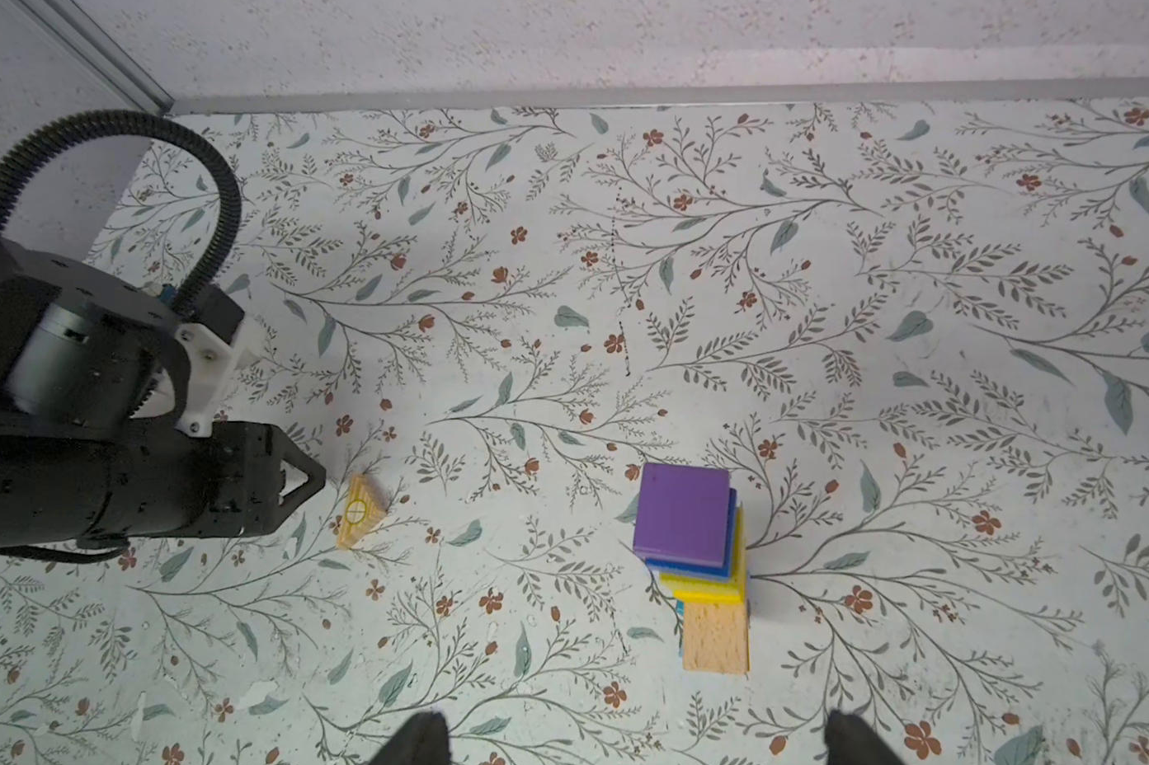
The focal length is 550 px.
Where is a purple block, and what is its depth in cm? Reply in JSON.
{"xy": [683, 500], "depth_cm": 18.7}
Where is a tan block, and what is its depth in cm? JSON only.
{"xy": [717, 621], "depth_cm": 25.6}
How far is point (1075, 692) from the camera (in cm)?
30.7
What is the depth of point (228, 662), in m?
0.41
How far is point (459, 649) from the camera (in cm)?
38.2
